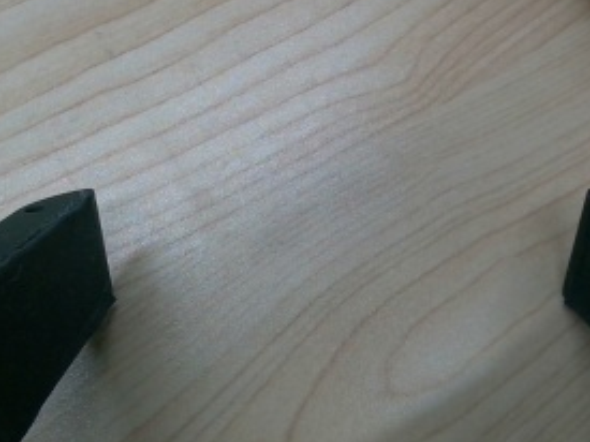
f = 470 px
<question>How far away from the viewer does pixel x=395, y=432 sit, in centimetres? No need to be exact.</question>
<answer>9 centimetres</answer>
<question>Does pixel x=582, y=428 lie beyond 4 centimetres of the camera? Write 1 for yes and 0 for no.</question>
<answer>1</answer>
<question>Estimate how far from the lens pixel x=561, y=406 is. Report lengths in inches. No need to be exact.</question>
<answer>3 inches</answer>
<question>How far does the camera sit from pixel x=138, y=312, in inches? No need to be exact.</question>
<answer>4 inches</answer>
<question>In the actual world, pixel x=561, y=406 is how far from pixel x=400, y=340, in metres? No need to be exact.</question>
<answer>0.03 metres</answer>
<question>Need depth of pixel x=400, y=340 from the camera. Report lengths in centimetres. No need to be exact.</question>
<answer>9 centimetres</answer>
